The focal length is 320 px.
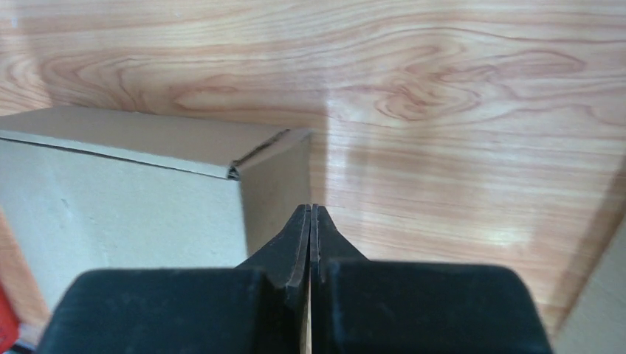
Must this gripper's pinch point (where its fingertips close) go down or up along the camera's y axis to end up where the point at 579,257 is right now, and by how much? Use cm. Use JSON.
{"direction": "down", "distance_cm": 2.2}

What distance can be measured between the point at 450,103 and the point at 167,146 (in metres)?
0.133

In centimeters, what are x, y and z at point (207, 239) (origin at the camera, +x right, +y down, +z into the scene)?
(-4.7, 3.0, 14.7)

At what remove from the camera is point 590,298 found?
6.16 inches

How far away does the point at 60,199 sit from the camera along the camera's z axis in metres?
0.176

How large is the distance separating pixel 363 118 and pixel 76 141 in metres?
0.142

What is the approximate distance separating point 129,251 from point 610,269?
0.242 meters

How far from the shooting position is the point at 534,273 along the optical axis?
0.161m

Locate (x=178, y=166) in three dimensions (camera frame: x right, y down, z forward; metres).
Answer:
(-0.056, -0.004, 0.134)

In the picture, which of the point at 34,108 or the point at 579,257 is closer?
the point at 579,257

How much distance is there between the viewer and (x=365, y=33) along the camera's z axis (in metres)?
0.145

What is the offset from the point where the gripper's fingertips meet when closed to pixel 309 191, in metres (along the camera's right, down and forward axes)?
(0.006, -0.008, 0.038)

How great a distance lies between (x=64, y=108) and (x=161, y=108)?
8.1 cm

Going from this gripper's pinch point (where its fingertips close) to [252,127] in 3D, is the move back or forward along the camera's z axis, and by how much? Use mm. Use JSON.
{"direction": "forward", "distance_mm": 30}

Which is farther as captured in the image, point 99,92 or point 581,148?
point 99,92

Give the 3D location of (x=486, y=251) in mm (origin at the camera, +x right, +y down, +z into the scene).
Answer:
(93, 40, 166)

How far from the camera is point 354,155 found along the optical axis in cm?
17.1

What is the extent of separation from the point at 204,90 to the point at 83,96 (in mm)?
107

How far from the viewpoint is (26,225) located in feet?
0.663

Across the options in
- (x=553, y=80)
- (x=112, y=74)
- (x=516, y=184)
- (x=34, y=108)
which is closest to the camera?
(x=553, y=80)

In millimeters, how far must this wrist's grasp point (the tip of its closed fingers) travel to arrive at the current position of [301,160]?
34

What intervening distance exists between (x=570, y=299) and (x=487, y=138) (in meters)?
0.097

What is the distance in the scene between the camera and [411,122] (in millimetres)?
154

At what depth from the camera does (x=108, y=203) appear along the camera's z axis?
6.39 inches

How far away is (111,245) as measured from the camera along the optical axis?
177 mm

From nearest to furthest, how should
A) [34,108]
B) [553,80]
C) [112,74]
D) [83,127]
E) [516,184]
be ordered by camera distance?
[553,80]
[516,184]
[83,127]
[112,74]
[34,108]

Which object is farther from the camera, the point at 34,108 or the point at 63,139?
the point at 34,108
